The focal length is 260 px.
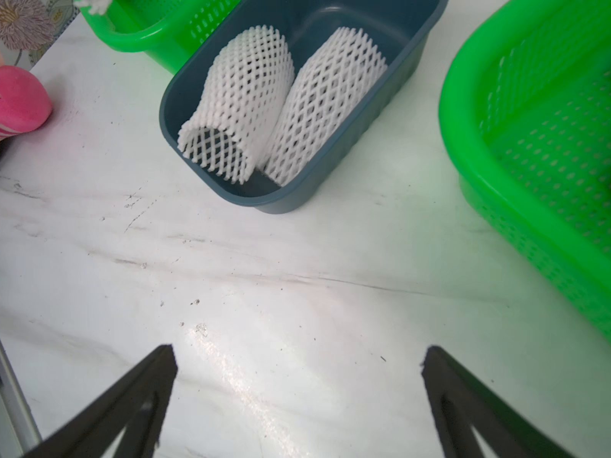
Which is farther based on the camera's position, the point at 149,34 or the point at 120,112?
the point at 120,112

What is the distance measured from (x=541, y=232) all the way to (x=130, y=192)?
361mm

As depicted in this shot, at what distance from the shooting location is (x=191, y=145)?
0.201 m

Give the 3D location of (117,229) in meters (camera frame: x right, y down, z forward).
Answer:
(-0.215, 0.001, 0.287)

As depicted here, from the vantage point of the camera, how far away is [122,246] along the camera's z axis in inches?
11.02

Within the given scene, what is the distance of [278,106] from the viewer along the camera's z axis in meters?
0.227

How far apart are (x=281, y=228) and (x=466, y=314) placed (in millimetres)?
162

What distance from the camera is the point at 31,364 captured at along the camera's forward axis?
0.270m

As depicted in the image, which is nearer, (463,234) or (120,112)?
(463,234)

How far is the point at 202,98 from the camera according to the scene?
19.1 centimetres

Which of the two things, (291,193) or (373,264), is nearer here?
(291,193)

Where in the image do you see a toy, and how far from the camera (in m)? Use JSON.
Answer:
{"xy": [3, 98], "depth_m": 0.307}

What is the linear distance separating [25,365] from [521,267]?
47.9 cm

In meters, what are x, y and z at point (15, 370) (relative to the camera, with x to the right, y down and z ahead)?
(-0.312, 0.142, 0.272)

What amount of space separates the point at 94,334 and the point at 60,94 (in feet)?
1.143

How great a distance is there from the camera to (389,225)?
22.2cm

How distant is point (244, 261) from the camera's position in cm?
24.4

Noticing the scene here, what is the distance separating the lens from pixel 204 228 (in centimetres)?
26.2
